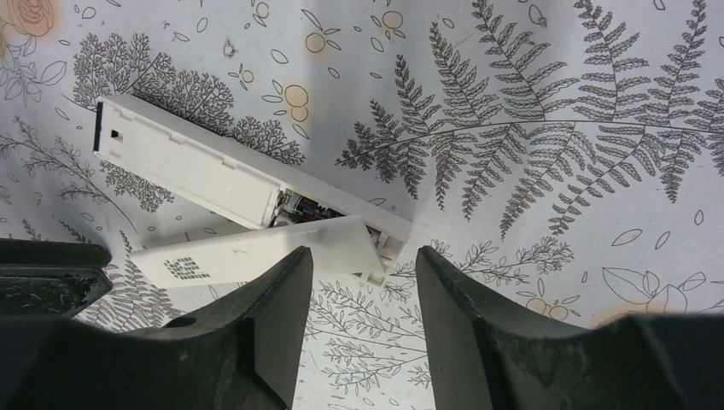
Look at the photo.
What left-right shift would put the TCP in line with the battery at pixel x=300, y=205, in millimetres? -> Approximately 28 mm left.
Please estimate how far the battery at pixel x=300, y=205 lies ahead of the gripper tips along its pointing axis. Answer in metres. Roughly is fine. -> 0.02 m forward.
